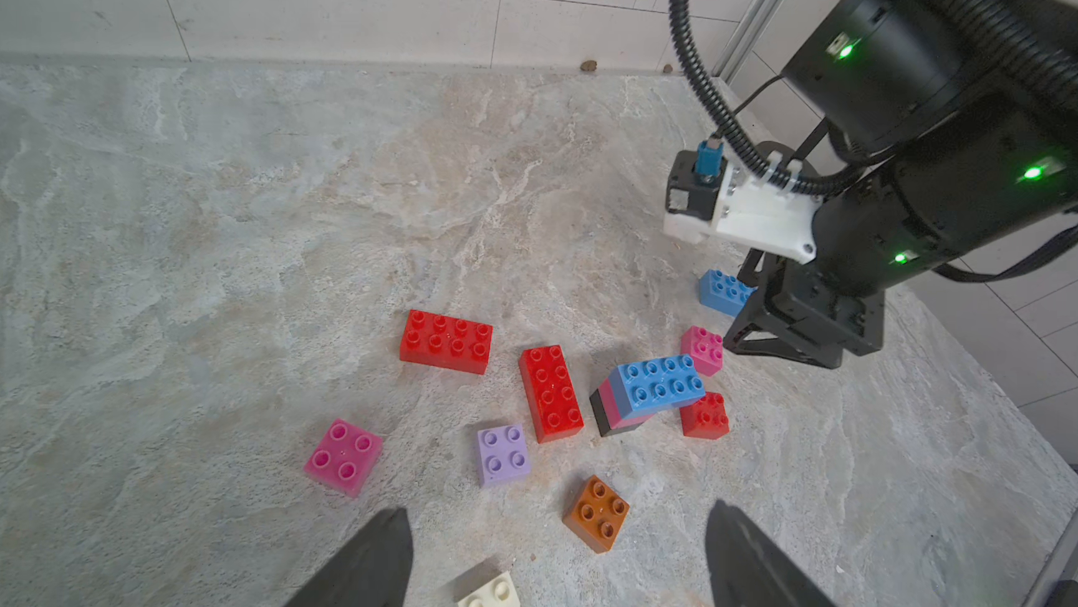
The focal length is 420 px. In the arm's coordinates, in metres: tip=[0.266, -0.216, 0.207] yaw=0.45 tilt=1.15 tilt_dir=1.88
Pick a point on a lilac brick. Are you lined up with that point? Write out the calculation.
Lilac brick: pixel (505, 464)
Where the gripper would land if lowered vertically: (461, 588)
Gap right in the picture ≈ 0.018 m
Gap up in the picture ≈ 0.059 m
Picture right, in the arm's axes = (cos(yaw), sin(yaw)) = (cos(0.45), sin(0.45)) = (0.900, 0.435)
Picture up, in the arm's axes = (-sin(yaw), cos(yaw)) = (-0.435, 0.900)
Move = gap right × picture right + gap up × picture up = 0.018 × (0.900, 0.435) + 0.059 × (-0.435, 0.900) = (-0.009, 0.061) m
New position = tip + move = (0.266, -0.216) + (-0.009, 0.061) = (0.257, -0.155) m
Length of the move = √((-0.009)² + 0.061²) = 0.062 m
Lined up (within 0.02 m)? 0.062 ≥ 0.02, so no
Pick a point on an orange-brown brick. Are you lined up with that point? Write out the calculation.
Orange-brown brick: pixel (596, 516)
Where the gripper would land if lowered vertically: (461, 588)
Gap right in the picture ≈ 0.080 m
Gap up in the picture ≈ 0.035 m
Picture right, in the arm's axes = (cos(yaw), sin(yaw)) = (cos(0.45), sin(0.45)) = (0.900, 0.435)
Picture up, in the arm's axes = (-sin(yaw), cos(yaw)) = (-0.435, 0.900)
Move = gap right × picture right + gap up × picture up = 0.080 × (0.900, 0.435) + 0.035 × (-0.435, 0.900) = (0.057, 0.066) m
New position = tip + move = (0.266, -0.216) + (0.057, 0.066) = (0.323, -0.150) m
Length of the move = √(0.057² + 0.066²) = 0.087 m
Lined up (within 0.02 m)? 0.087 ≥ 0.02, so no
